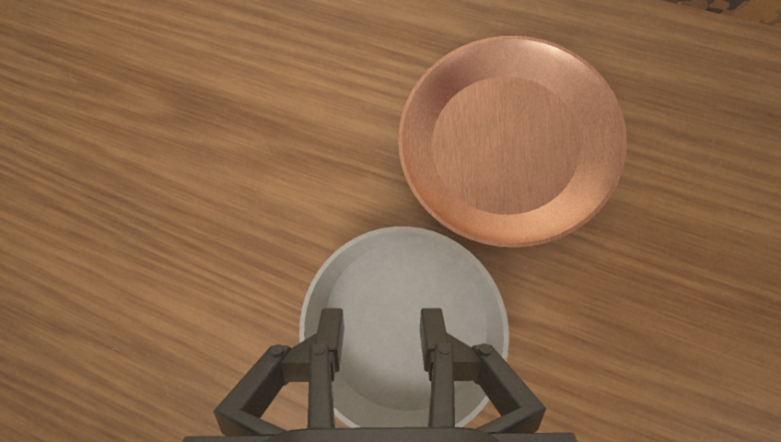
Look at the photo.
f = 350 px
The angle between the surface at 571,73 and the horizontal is 32°.
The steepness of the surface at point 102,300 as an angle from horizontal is 0°.
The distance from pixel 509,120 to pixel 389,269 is 13cm.
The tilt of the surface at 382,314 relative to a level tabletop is 0°.
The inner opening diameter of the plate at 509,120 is 13cm.
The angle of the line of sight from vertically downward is 10°.
